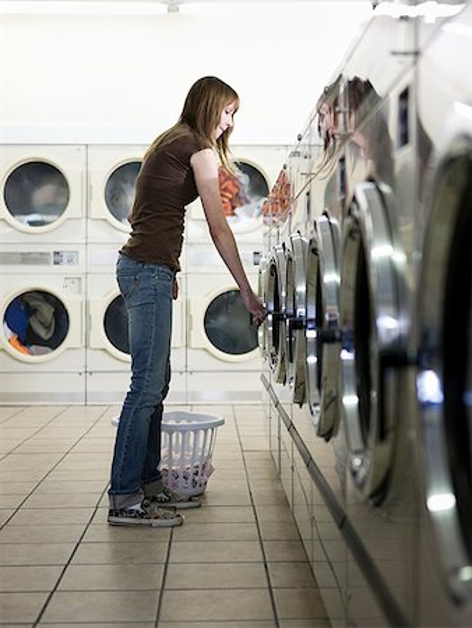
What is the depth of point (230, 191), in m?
5.887
